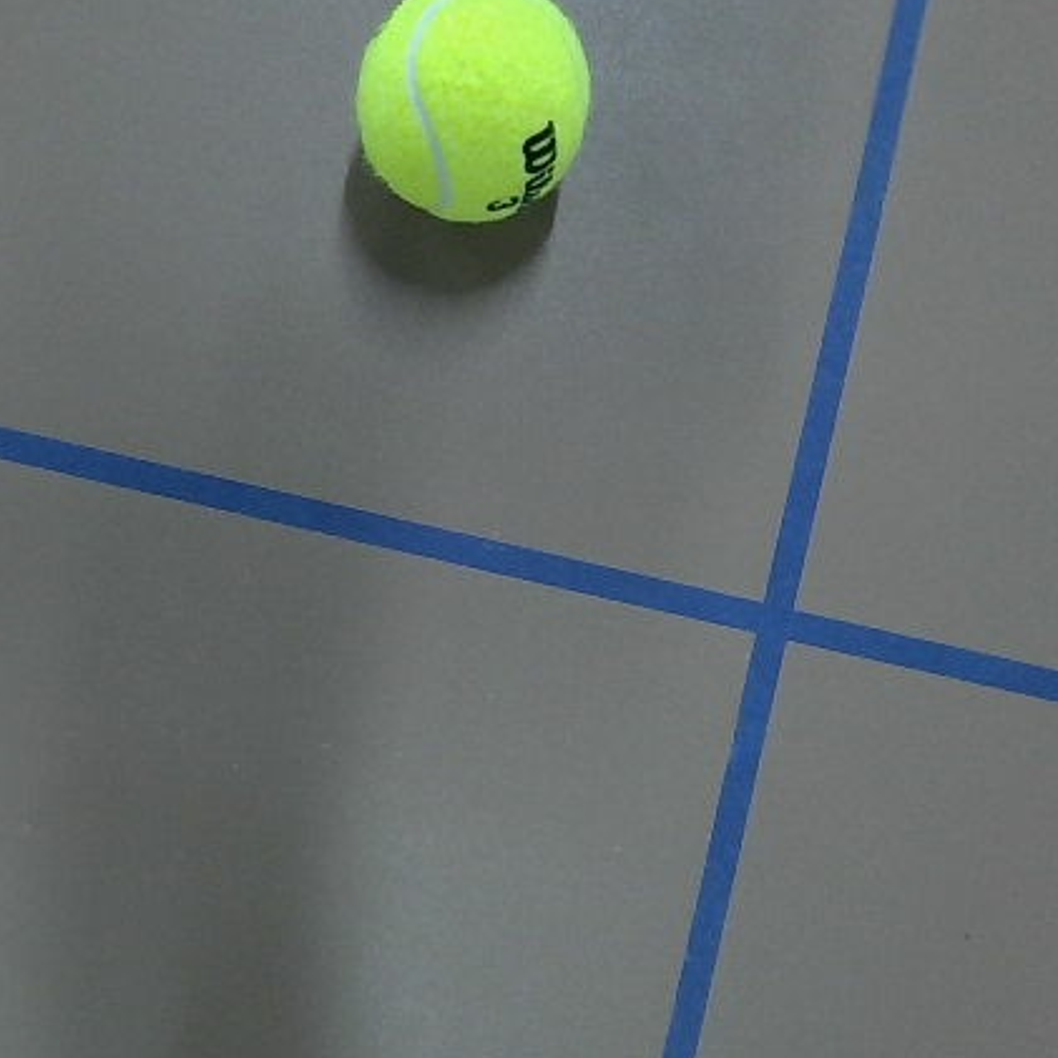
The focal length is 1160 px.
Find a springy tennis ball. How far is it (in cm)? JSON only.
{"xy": [476, 71], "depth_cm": 31.5}
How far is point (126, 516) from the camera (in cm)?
37.0
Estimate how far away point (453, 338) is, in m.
0.374
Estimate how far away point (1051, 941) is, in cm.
37.0
